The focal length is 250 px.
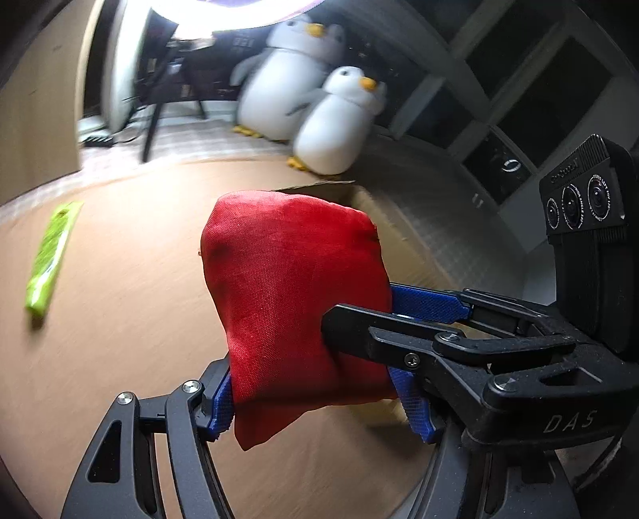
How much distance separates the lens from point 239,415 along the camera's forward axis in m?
0.076

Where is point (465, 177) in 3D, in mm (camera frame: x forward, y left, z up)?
(1147, -819, 535)

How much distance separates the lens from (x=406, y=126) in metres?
0.787

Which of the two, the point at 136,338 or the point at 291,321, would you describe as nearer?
the point at 291,321

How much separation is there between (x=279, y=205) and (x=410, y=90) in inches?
36.62

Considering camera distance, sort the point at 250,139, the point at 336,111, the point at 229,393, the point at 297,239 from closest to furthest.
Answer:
the point at 229,393 < the point at 297,239 < the point at 336,111 < the point at 250,139

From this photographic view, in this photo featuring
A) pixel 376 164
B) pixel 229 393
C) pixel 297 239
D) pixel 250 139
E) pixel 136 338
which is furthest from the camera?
pixel 376 164

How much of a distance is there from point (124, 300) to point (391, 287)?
236mm

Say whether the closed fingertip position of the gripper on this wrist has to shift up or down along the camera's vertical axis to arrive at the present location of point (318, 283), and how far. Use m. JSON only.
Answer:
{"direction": "up", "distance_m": 0.030}

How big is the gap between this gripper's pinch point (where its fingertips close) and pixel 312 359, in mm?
43

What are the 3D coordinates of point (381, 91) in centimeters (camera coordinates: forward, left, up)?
(30.5, -9.6, 28.7)

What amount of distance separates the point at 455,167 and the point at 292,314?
57.40 inches

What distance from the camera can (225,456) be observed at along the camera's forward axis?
153mm

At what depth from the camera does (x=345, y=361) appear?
0.095 metres

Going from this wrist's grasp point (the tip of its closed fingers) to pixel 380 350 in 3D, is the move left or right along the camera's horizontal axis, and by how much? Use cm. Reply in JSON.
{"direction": "right", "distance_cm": 2.0}

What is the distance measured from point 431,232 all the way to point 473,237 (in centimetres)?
27.0

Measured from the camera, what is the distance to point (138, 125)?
300mm

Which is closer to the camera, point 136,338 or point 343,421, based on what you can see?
point 136,338

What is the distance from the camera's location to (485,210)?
981 millimetres

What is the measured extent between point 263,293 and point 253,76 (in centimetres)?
46.1

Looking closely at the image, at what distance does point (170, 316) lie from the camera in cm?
19.7

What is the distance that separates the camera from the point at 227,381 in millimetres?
77

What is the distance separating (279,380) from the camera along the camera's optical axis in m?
0.080

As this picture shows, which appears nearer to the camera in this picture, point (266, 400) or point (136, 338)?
point (266, 400)

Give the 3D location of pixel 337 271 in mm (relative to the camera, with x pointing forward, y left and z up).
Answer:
(107, -7, 0)

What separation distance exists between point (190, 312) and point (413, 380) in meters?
0.206

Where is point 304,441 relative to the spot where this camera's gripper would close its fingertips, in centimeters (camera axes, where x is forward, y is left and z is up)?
(5.8, 1.5, -12.2)
